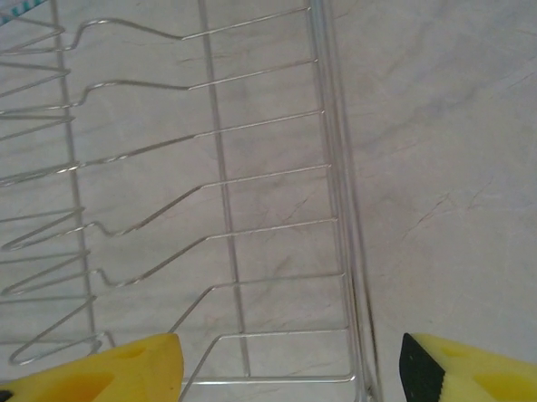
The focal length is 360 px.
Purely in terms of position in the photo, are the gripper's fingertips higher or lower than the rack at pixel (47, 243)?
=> In the photo, the gripper's fingertips appear lower than the rack at pixel (47, 243).
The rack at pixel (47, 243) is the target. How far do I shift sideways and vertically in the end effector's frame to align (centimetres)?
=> It's 19.1 cm left and 6.9 cm down.
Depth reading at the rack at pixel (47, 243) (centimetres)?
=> I'd estimate 28.0 cm.
